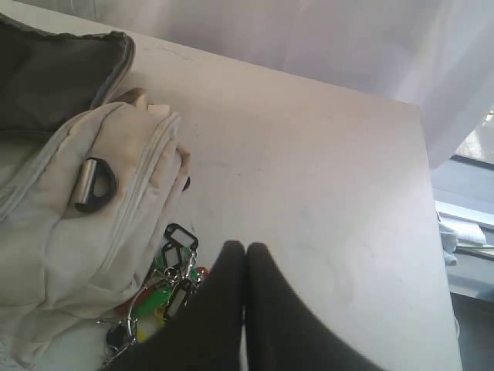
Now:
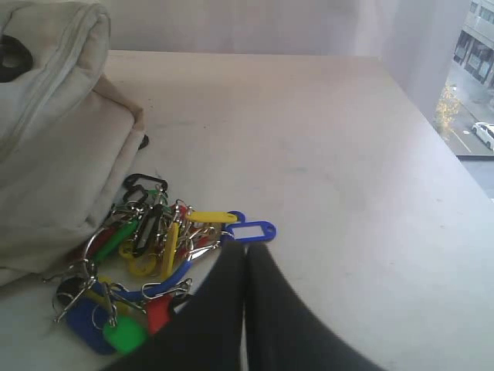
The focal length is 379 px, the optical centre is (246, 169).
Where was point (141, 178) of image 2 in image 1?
[178, 230]
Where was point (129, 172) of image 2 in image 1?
[170, 221]
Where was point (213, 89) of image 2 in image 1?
[255, 122]
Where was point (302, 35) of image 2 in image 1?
[354, 62]
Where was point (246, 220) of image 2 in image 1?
hidden
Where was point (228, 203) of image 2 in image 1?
hidden
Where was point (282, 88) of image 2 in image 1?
[318, 136]
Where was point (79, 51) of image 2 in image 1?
[152, 171]
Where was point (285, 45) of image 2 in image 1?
[335, 66]
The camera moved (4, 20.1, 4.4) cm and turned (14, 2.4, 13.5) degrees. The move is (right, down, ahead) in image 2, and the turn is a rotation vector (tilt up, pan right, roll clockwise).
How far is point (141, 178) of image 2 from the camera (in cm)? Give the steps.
Match in image 1: (178, 230)
Lens distortion: small
Without the rotation = (178, 230) rotated by (-14, -2.4, -13.5) degrees = (185, 349)
Disparity in y = 349 - 178 = 171 px
Pixels from centre = 349 - 169 = 180 px
Depth = (focal length * move down - pixels from centre * move ahead) / disparity = (379 * 20.1 - 180 * 4.4) / 171 = (7617.9 - 792) / 171 = 6825.9 / 171 = 39.9 cm
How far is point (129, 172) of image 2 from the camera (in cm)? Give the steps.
Match in image 1: (170, 221)
Lens distortion: small
Without the rotation = (170, 221) rotated by (-14, -2.4, -13.5) degrees = (174, 341)
Disparity in y = 341 - 172 = 169 px
Pixels from centre = 341 - 169 = 172 px
Depth = (focal length * move down - pixels from centre * move ahead) / disparity = (379 * 20.1 - 172 * 4.4) / 169 = (7617.9 - 756.8) / 169 = 6861.1 / 169 = 40.6 cm
